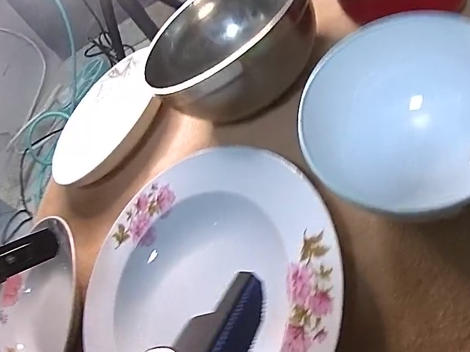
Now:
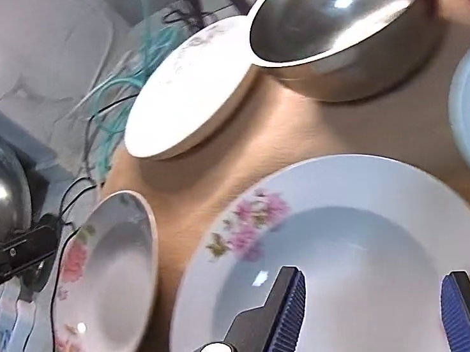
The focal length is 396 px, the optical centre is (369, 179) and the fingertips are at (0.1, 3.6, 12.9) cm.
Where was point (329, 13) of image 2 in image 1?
[219, 41]
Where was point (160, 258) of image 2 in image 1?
[79, 276]
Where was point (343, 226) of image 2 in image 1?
[218, 209]
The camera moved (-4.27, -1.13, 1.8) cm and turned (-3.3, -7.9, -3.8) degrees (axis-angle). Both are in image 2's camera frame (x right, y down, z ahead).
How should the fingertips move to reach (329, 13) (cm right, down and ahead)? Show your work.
Match in image 1: (219, 41)
Lens distortion: too large to triangulate
Depth: about 29.1 cm
Right of the camera: about -3.2 cm
Down from the camera: about -13.1 cm
Offset = (right, down, depth) - fingertips = (-3.2, -13.1, 29.1) - (0.1, 3.6, 12.9) = (-3.3, -16.7, 16.2) cm
Between the fingers? no
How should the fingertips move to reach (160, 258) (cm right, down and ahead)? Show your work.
Match in image 1: (79, 276)
Lens distortion: too large to triangulate
Depth: about 29.2 cm
Right of the camera: about -17.5 cm
Down from the camera: about 6.6 cm
Offset = (right, down, depth) - fingertips = (-17.5, 6.6, 29.2) - (0.1, 3.6, 12.9) = (-17.6, 3.0, 16.3) cm
Between the fingers? no
